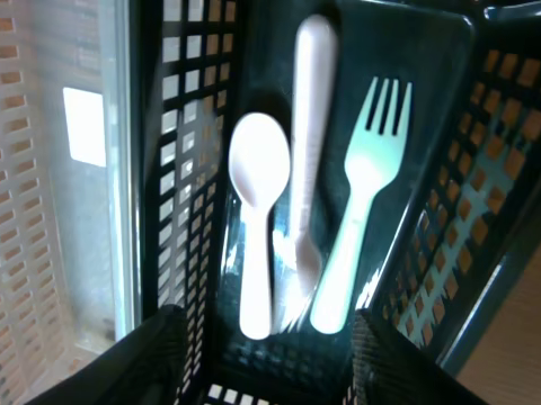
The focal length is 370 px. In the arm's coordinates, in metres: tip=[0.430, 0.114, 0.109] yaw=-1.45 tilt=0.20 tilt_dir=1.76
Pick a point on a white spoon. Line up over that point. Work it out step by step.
White spoon: at (260, 164)
Spot straight below the gripper: (310, 180)
Error right in the image ~ -0.026 m
Error up in the image ~ 0.006 m
Image right, in the arm's axes = (cos(yaw), sin(yaw)) = (cos(-1.45), sin(-1.45)) = (0.121, -0.993)
Image up, in the arm's axes = (-sin(yaw), cos(yaw)) = (0.993, 0.121)
Move = error right * image right + error up * image up = -0.026 * (0.121, -0.993) + 0.006 * (0.993, 0.121) = (0.003, 0.027) m
New position = tip + move = (0.430, 0.114) + (0.003, 0.027) = (0.433, 0.141) m
Distance to move = sqrt(0.003**2 + 0.027**2) = 0.027 m
Already lined up (within 0.02 m)? 0.027 >= 0.02, so no
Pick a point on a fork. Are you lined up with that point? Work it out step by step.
Fork: at (375, 152)
Spot straight below the gripper: (310, 180)
Error right in the image ~ 0.031 m
Error up in the image ~ 0.019 m
Image right, in the arm's axes = (cos(yaw), sin(yaw)) = (cos(-1.45), sin(-1.45)) = (0.121, -0.993)
Image up, in the arm's axes = (-sin(yaw), cos(yaw)) = (0.993, 0.121)
Move = error right * image right + error up * image up = 0.031 * (0.121, -0.993) + 0.019 * (0.993, 0.121) = (0.023, -0.028) m
New position = tip + move = (0.430, 0.114) + (0.023, -0.028) = (0.453, 0.086) m
Distance to move = sqrt(0.023**2 + (-0.028)**2) = 0.036 m
Lined up (within 0.02 m)? 0.036 >= 0.02, so no
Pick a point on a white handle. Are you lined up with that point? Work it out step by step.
White handle: at (255, 304)
Spot straight below the gripper: (310, 180)
Error right in the image ~ -0.030 m
Error up in the image ~ -0.088 m
Image right, in the arm's axes = (cos(yaw), sin(yaw)) = (cos(-1.45), sin(-1.45)) = (0.121, -0.993)
Image up, in the arm's axes = (-sin(yaw), cos(yaw)) = (0.993, 0.121)
Move = error right * image right + error up * image up = -0.030 * (0.121, -0.993) + (-0.088) * (0.993, 0.121) = (-0.091, 0.019) m
New position = tip + move = (0.430, 0.114) + (-0.091, 0.019) = (0.339, 0.133) m
Distance to move = sqrt((-0.091)**2 + 0.019**2) = 0.093 m
Lined up (within 0.02 m)? 0.093 >= 0.02, so no
